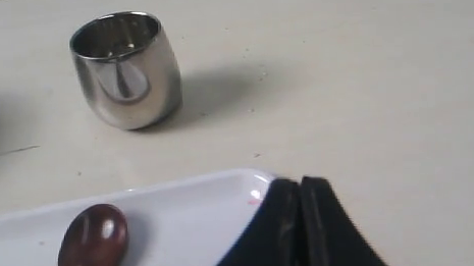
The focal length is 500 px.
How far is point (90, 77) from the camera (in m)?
0.365
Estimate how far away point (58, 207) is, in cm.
33.7
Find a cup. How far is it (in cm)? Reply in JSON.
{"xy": [127, 68], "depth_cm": 35.9}
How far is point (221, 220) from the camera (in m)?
0.319
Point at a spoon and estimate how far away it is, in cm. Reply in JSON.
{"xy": [88, 255], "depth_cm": 29.4}
